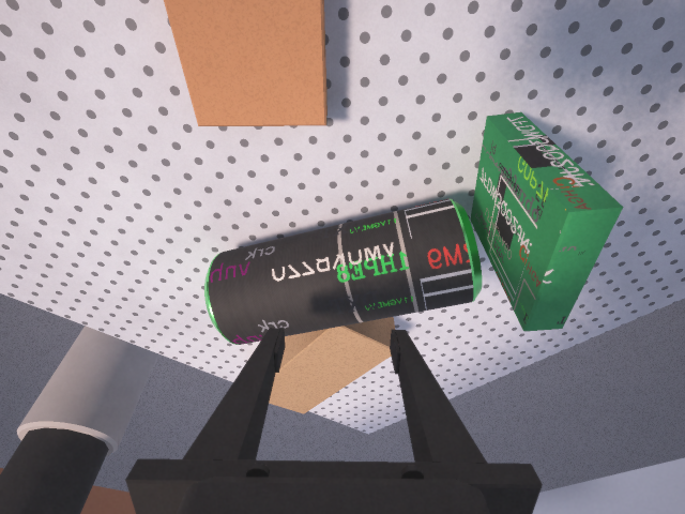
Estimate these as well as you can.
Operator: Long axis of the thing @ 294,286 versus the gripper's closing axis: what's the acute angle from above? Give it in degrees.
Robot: approx. 17°
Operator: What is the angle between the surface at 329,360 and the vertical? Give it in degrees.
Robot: approx. 90°
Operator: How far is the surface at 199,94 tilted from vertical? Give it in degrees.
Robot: approx. 90°
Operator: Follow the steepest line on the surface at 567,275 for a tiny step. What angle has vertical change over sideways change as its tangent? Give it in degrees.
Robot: approx. 0°
